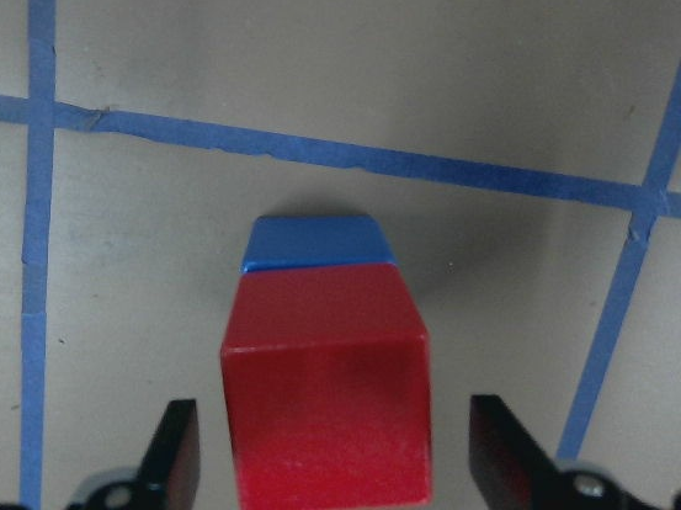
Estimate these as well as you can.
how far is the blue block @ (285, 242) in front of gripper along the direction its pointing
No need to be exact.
4 cm

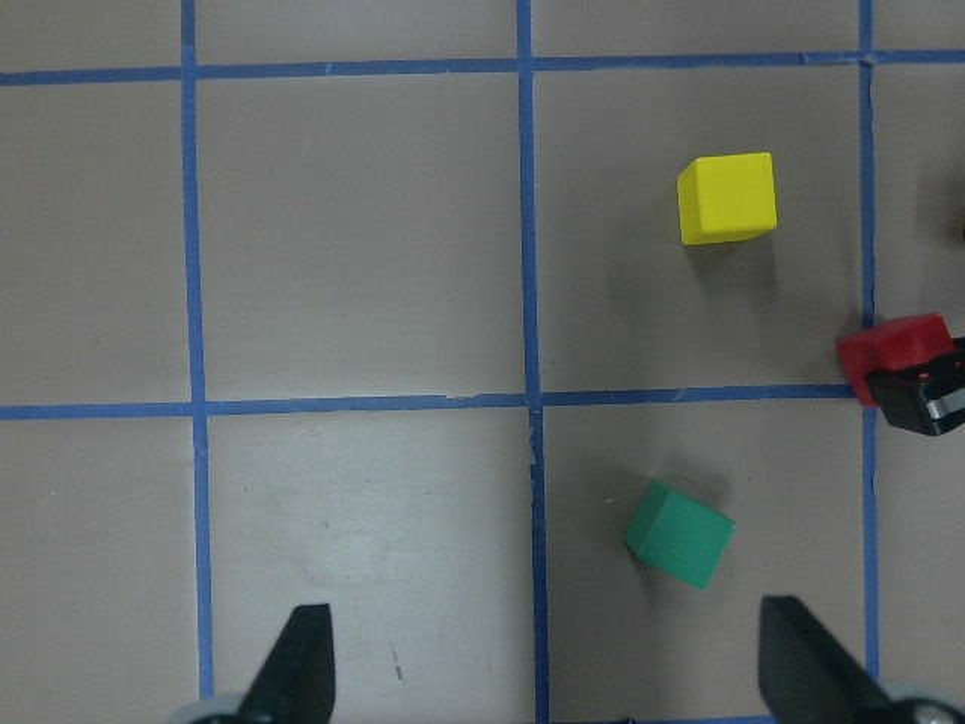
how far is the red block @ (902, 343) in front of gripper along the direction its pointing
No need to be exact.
29 cm

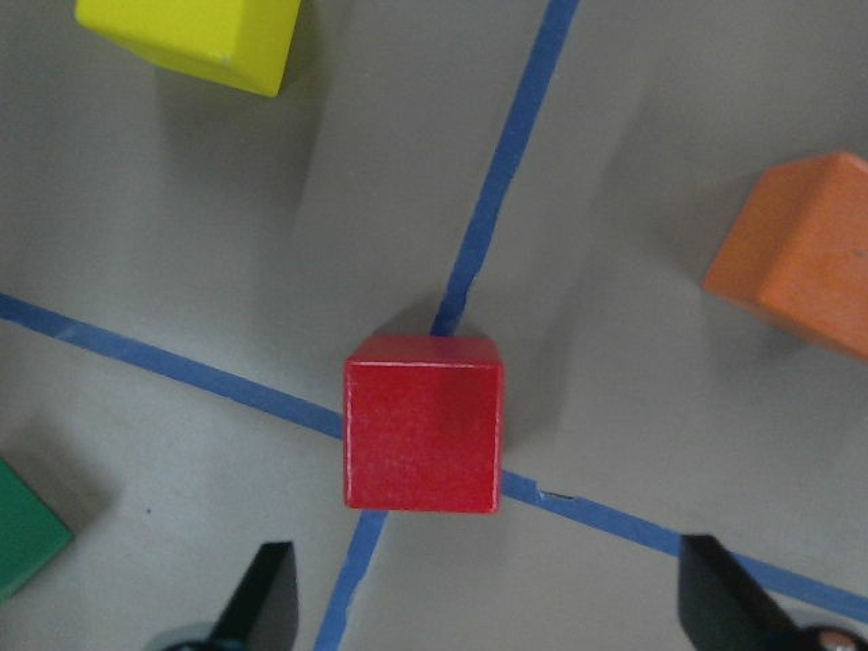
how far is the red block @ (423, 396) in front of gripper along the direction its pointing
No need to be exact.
3 cm

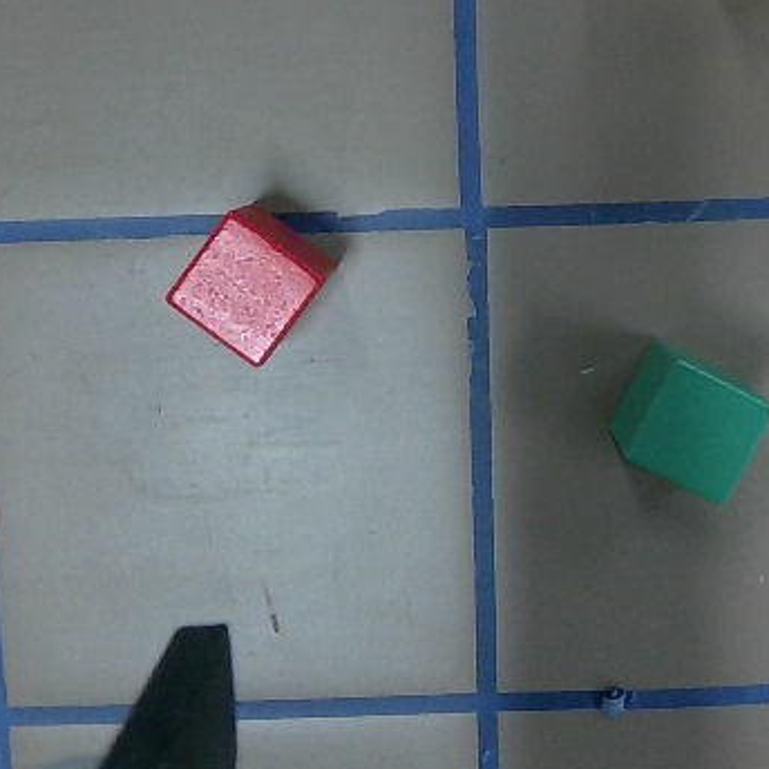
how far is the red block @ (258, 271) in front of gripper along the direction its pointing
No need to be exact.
27 cm

